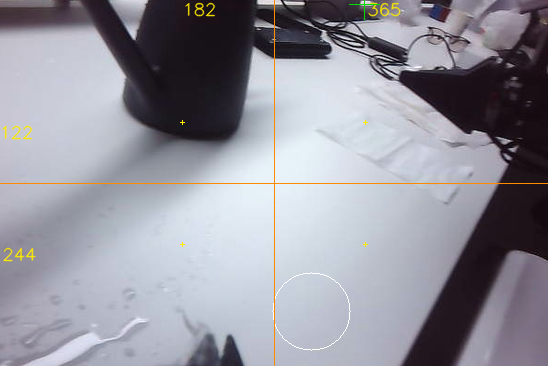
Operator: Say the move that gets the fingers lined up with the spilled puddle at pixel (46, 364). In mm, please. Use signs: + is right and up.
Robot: (-101, -110)
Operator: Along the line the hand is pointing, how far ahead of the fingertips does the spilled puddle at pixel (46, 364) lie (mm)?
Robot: 81
